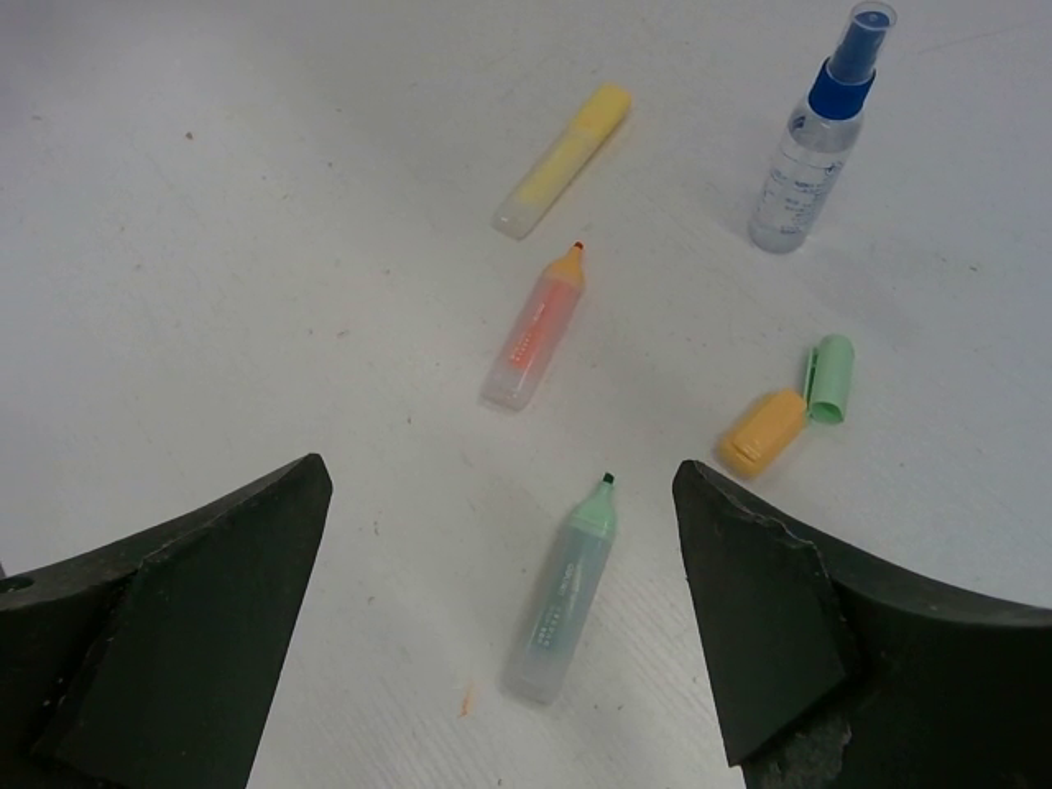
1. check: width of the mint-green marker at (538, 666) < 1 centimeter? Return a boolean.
false
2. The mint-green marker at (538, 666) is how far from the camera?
27.3 centimeters
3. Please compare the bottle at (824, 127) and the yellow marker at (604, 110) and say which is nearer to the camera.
the bottle
